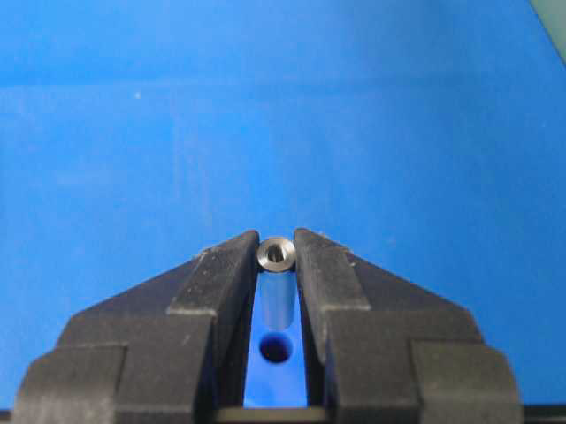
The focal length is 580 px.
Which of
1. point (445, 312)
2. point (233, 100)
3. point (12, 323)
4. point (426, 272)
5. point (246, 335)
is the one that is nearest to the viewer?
point (445, 312)

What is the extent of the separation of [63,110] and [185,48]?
0.086 meters

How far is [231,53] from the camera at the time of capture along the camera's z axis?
36.3cm

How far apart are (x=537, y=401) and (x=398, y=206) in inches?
4.64

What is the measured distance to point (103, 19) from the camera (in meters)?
0.367

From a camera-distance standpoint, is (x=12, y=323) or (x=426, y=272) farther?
(x=426, y=272)

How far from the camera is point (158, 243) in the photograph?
11.40 inches

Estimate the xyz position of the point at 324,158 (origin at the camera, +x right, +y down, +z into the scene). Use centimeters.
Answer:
(2.5, -3.5, 32.8)

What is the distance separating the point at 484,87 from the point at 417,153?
0.076m

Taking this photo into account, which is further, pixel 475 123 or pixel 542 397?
pixel 475 123

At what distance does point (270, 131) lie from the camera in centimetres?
33.4

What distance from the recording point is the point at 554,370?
10.89 inches

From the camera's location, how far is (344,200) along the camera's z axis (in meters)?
0.314

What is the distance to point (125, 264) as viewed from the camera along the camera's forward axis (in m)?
0.282

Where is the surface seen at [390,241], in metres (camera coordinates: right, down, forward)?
(0.059, 0.011, 0.304)

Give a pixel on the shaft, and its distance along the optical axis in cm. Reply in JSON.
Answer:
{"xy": [276, 253], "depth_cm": 14.5}

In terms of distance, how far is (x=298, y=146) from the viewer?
13.00 inches

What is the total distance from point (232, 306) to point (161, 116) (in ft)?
0.790
